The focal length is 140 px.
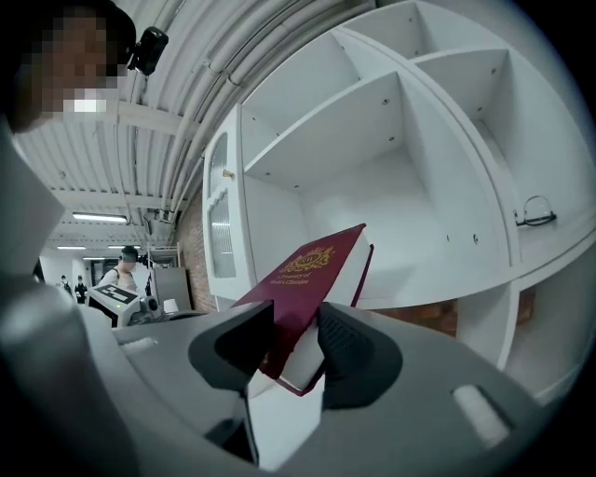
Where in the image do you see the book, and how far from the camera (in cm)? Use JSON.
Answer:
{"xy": [313, 279], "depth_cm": 13.2}

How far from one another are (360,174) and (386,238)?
20.1cm

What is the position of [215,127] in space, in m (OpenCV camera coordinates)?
(-0.758, -1.010, 0.991)

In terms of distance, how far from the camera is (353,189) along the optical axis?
0.397m

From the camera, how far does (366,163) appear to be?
36.8 cm

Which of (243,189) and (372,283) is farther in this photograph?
(372,283)

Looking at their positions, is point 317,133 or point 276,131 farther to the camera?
point 276,131

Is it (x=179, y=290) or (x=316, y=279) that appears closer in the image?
(x=316, y=279)

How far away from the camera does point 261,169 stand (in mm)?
333

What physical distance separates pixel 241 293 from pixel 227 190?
0.912 feet

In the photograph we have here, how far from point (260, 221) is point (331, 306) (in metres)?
0.287

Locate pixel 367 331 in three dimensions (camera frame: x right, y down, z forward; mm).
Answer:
(36, 49, 61)

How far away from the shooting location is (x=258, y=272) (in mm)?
300

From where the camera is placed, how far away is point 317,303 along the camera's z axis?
110mm

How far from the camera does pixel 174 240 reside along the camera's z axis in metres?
3.164

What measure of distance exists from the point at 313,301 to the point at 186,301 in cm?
264.4

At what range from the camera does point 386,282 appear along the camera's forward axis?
34.0cm

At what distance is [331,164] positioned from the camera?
1.197 feet
